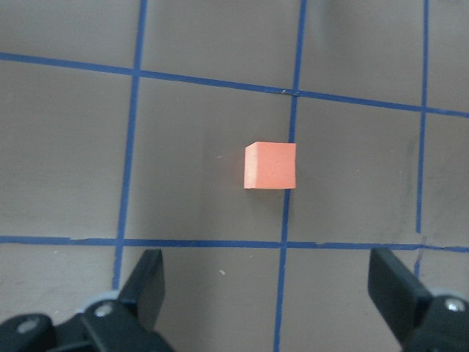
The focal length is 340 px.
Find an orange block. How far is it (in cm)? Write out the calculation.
Pixel: (269, 161)
Endpoints: (270, 142), (270, 188)
Span in pixels = 188 − 142 = 46 px
Physical span ≈ 6.3 cm
Depth = focal length × physical span / span in pixels = 340 × 6.3 / 46 = 46.6 cm
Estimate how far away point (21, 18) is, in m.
0.46
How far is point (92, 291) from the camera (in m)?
0.46
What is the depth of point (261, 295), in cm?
51.4
